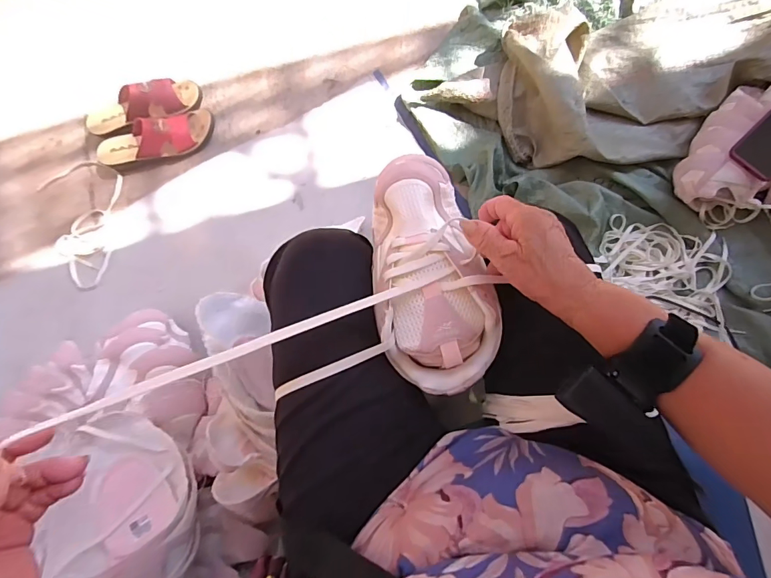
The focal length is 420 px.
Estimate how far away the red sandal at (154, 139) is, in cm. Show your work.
Edges: (96, 149), (213, 129)
Actual size ≈ 23.8 cm
Apparent size = √((213 − 96)² + (149 − 129)²) = 119 px
Depth = focal length × actual size ÷ apparent size = 420 × 23.8 ÷ 119 = 84.0 cm
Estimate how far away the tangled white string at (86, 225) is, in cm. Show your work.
Edges: (84, 160), (83, 291)
Actual size ≈ 26.4 cm
Apparent size = √((84 − 83)² + (291 − 160)²) = 131 px
Depth = focal length × actual size ÷ apparent size = 420 × 26.4 ÷ 131 = 84.6 cm
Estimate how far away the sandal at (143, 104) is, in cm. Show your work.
Edges: (84, 122), (200, 87)
Actual size ≈ 24.9 cm
Apparent size = √((200 − 84)² + (122 − 87)²) = 121 px
Depth = focal length × actual size ÷ apparent size = 420 × 24.9 ÷ 121 = 86.4 cm
